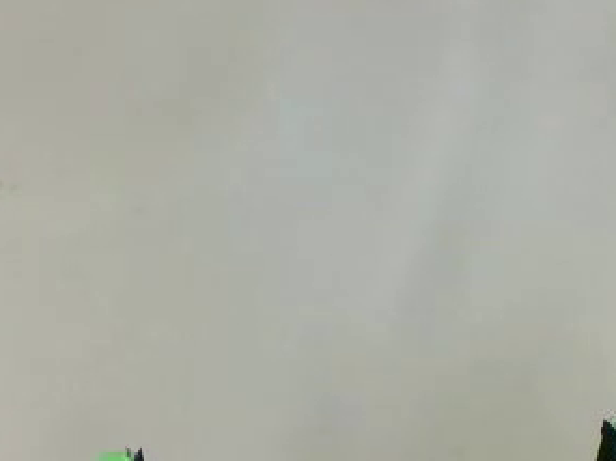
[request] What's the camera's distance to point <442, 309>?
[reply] That's 39.0 centimetres.
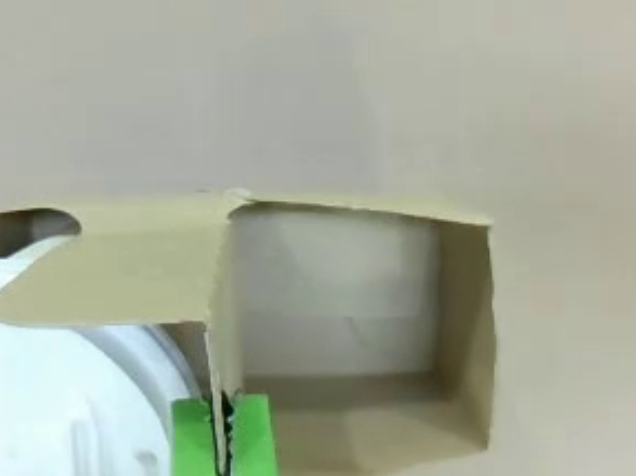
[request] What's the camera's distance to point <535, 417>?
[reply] That's 43.1 centimetres.
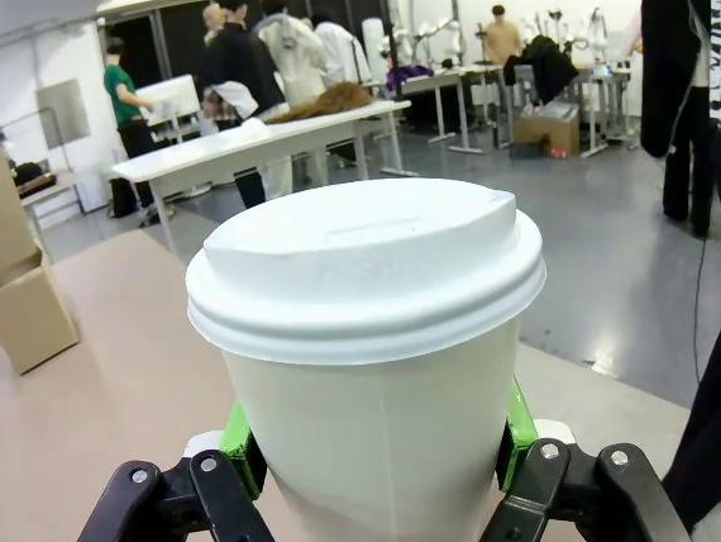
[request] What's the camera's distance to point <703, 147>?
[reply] That's 202.7 centimetres.
